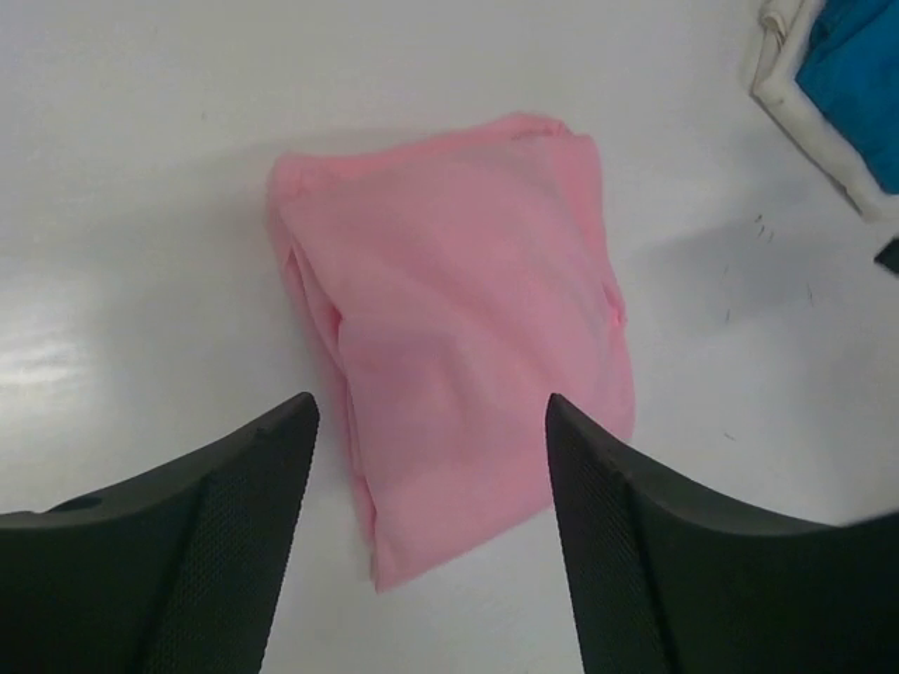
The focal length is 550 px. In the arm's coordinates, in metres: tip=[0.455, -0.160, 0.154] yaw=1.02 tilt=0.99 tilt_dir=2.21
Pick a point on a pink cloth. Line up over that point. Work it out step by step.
Pink cloth: at (444, 259)
Going straight down, the gripper lands at: (299, 377)
Offset right in the picture ≈ 0.052 m
Offset up in the picture ≈ 0.054 m
Picture right, in the arm's axes = (cos(yaw), sin(yaw)) = (cos(1.02), sin(1.02)) = (0.523, 0.852)
Picture up, in the arm's axes = (-sin(yaw), cos(yaw)) = (-0.852, 0.523)
Move = offset right · picture right + offset up · picture up = 0.052 · (0.523, 0.852) + 0.054 · (-0.852, 0.523) = (-0.019, 0.073) m
New position = tip + move = (0.455, -0.160) + (-0.019, 0.073) = (0.436, -0.087) m
Distance to move = √((-0.019)² + 0.073²) = 0.075 m
Lined up already (within 0.02 m)? 0.075 ≥ 0.02, so no
